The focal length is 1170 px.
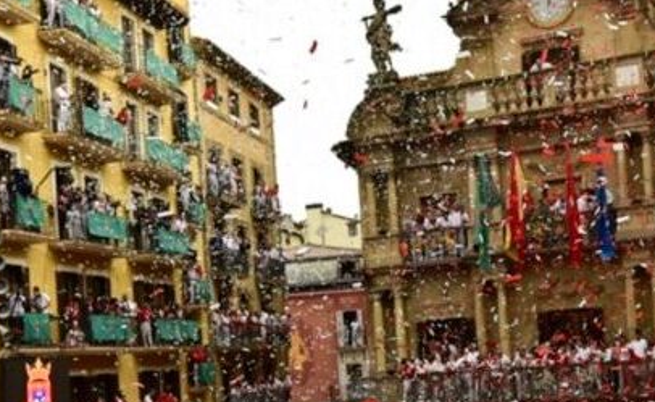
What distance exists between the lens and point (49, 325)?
27630 millimetres

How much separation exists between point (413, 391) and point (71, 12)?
46.8 feet

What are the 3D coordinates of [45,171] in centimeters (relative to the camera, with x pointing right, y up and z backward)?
(-686, 70, -2958)

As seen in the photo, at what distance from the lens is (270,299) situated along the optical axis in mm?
44143

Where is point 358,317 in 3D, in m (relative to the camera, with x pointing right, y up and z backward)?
(1.37, -4.93, -49.48)

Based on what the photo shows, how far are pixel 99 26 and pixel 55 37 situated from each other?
2.19m

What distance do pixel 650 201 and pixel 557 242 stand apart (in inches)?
116

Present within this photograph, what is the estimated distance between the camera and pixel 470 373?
33.6 meters

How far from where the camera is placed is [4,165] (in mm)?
27893

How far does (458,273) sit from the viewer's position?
115 feet

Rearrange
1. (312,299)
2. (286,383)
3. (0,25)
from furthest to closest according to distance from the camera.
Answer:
(312,299)
(286,383)
(0,25)

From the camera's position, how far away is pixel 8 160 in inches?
1107

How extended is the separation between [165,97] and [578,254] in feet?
43.4

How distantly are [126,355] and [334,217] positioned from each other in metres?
35.6

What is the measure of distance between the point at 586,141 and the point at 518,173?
7.20ft

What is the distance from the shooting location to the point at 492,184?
3442 centimetres

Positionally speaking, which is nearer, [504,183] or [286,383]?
[504,183]

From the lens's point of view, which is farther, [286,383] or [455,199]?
[286,383]

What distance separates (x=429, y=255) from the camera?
35.1m

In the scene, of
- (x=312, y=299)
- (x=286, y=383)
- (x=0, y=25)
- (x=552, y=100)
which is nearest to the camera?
(x=0, y=25)

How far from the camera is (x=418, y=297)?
35.8 m

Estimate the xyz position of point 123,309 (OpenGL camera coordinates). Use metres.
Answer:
(-5.27, -2.83, -31.04)

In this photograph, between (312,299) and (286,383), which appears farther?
(312,299)
